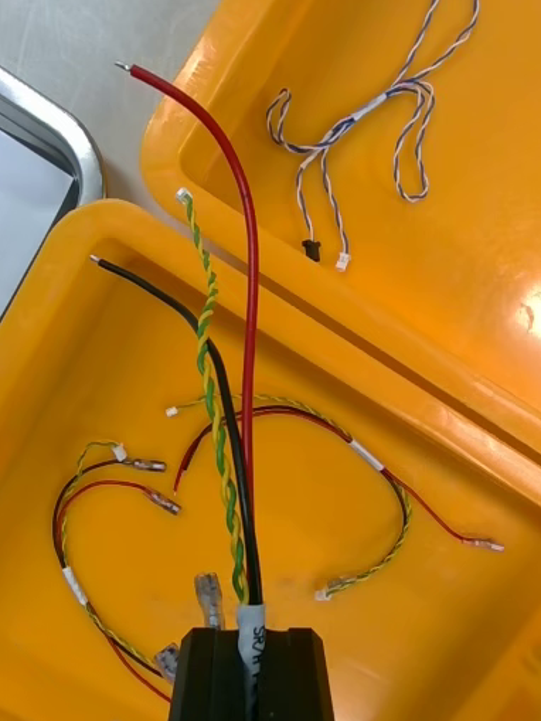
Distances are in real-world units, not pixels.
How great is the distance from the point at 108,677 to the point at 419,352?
255 millimetres

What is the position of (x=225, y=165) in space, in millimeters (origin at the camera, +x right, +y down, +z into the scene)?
(-22, -96, 277)

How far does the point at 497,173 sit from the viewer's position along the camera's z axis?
0.286 metres

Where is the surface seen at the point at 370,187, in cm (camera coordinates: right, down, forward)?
(5.0, -8.7, 28.3)

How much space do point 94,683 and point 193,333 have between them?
0.211 m

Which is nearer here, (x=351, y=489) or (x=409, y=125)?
(x=409, y=125)

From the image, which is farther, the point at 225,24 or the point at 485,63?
the point at 485,63

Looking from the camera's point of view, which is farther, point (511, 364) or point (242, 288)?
point (511, 364)

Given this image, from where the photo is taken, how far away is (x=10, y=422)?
25.1 cm

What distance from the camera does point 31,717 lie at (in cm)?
31.4

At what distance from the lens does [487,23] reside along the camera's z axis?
27.6 centimetres

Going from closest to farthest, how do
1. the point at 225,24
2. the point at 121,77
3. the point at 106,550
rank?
1. the point at 225,24
2. the point at 121,77
3. the point at 106,550

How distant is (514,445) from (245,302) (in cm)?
13.2

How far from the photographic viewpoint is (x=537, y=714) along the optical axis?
29.2cm

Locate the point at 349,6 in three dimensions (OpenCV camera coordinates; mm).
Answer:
(38, -170, 271)

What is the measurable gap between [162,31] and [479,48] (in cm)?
15.5

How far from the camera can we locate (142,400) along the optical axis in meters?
0.290

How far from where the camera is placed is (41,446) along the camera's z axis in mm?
290

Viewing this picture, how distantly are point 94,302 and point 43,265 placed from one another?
55 millimetres

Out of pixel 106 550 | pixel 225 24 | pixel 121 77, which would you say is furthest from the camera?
pixel 106 550

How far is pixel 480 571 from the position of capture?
31.9 centimetres

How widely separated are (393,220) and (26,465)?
23.0cm

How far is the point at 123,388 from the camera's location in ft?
0.947
